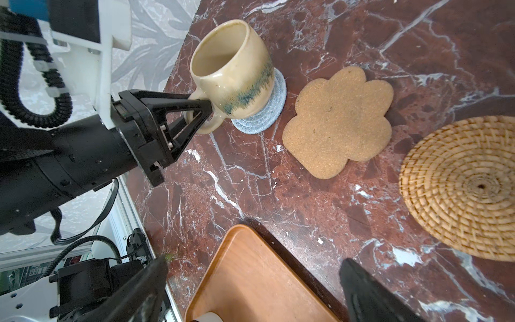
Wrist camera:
forward gap from fingertips along the approach axis to the beige-yellow mug at pixel (231, 67) ... 151 mm.
the golden rattan coaster at pixel (456, 179) from fingertips, gripper axes ... 179 mm to the right, 5 mm up and 70 mm forward.
tip-to-tray at pixel (251, 289) offset ... 3 mm to the right, 179 mm down and 93 mm forward.
